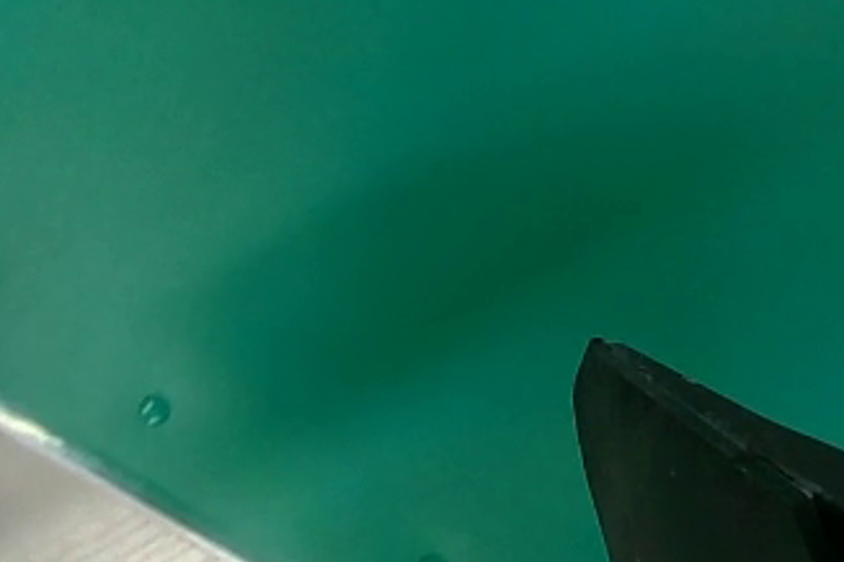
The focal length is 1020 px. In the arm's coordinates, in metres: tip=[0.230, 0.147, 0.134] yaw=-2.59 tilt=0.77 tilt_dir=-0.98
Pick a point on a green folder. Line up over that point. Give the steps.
Green folder: at (491, 76)
Spot straight below the gripper: (299, 260)
Error right in the picture ~ 0.052 m
Error up in the picture ~ 0.050 m
Picture right, in the arm's axes = (cos(yaw), sin(yaw)) = (cos(-2.59), sin(-2.59)) = (-0.852, -0.524)
Picture up, in the arm's axes = (-sin(yaw), cos(yaw)) = (0.524, -0.852)
Move = error right * picture right + error up * picture up = 0.052 * (-0.852, -0.524) + 0.050 * (0.524, -0.852) = (-0.018, -0.070) m
Target = tip + move = (0.230, 0.147) + (-0.018, -0.070) = (0.212, 0.077) m
Distance to move = sqrt((-0.018)**2 + (-0.070)**2) = 0.072 m
Lined up before the move (within 0.02 m)? 0.072 >= 0.02, so no
